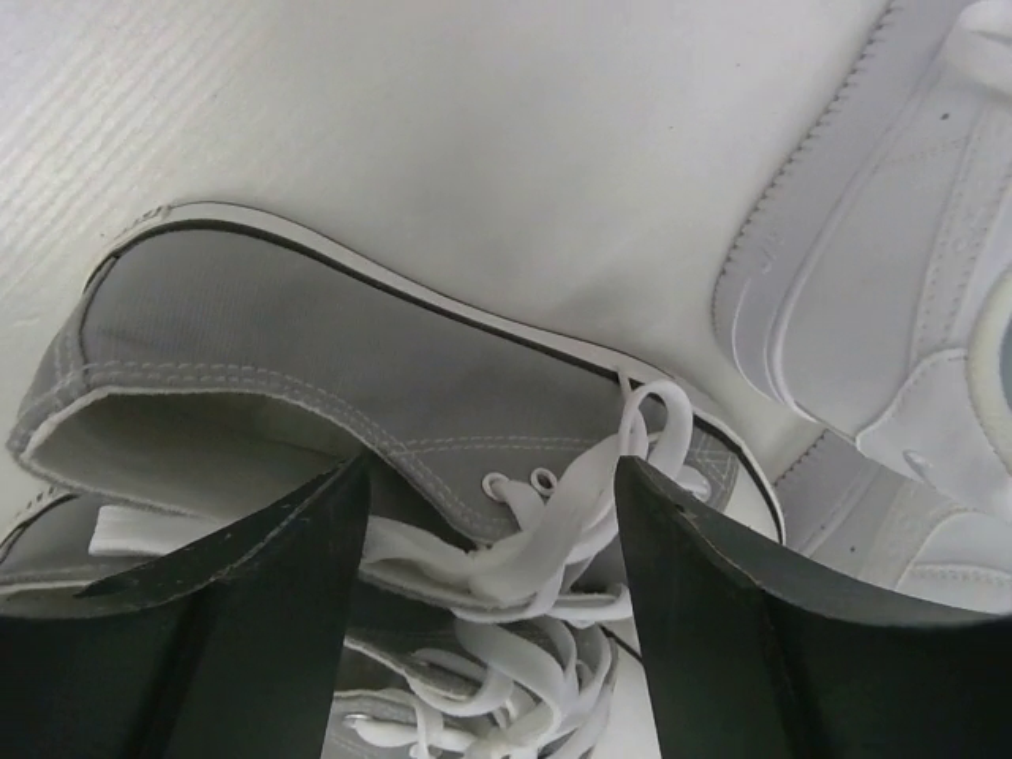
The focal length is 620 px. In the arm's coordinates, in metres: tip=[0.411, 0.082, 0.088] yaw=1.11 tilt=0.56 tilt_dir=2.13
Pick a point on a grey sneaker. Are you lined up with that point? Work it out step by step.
Grey sneaker: pixel (233, 351)
Going straight down, the gripper lands at: (476, 445)
Offset right in the image ~ -0.054 m
Offset up in the image ~ 0.031 m
Image right, in the arm's axes = (cos(yaw), sin(yaw)) = (cos(1.11), sin(1.11)) = (0.445, 0.896)
Image up, in the arm's axes = (-sin(yaw), cos(yaw)) = (-0.896, 0.445)
Move = offset right * image right + offset up * image up = -0.054 * (0.445, 0.896) + 0.031 * (-0.896, 0.445) = (-0.052, -0.035) m
Goal = tip + move = (0.411, 0.082) + (-0.052, -0.035) = (0.359, 0.047) m
Distance to move = sqrt((-0.052)**2 + (-0.035)**2) = 0.063 m
Lined up (within 0.02 m)? 0.063 >= 0.02, so no
